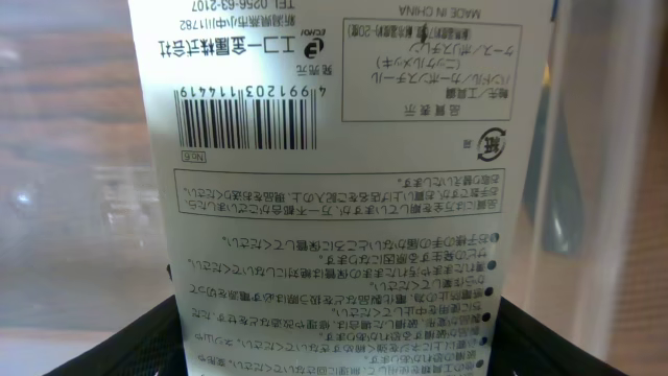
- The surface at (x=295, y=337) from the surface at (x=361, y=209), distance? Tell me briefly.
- Best guess: 3.1 centimetres.
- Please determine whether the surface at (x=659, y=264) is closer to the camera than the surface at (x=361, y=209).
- no
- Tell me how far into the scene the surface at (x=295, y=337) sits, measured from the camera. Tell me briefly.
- Around 7.1 centimetres.
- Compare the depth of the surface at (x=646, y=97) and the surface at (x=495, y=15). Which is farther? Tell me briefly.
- The surface at (x=646, y=97).
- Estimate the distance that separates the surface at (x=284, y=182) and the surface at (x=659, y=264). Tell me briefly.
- Estimated: 20.7 centimetres.
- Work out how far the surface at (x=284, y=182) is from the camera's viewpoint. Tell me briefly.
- I'd say 6.3 centimetres.
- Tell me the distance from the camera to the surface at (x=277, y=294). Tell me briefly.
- The depth is 6.8 centimetres.
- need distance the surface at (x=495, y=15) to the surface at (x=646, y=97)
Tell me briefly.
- Somewhere around 15.4 centimetres.
